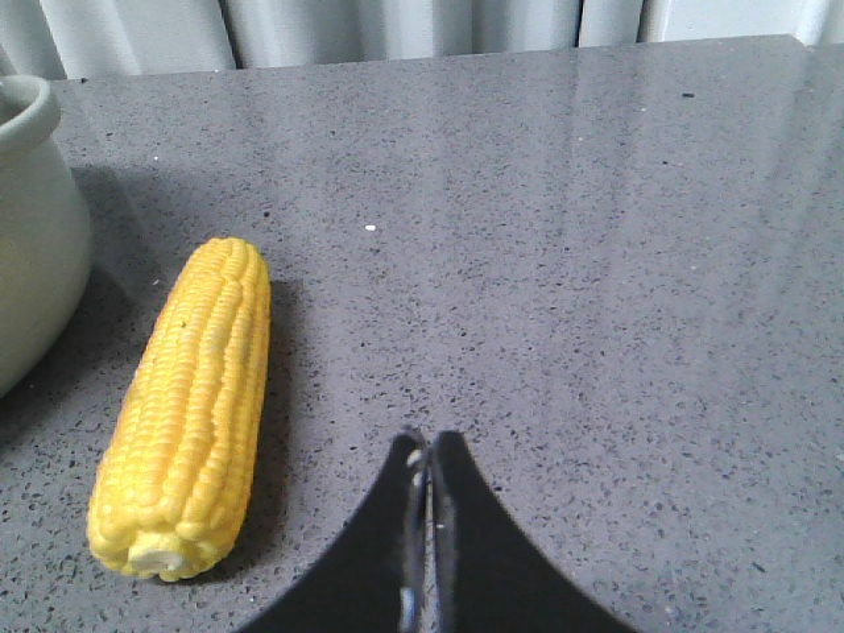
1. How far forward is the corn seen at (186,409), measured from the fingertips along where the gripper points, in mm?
97
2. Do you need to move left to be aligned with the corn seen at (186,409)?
Yes.
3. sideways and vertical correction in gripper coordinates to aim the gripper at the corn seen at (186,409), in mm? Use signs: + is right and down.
-81, 41
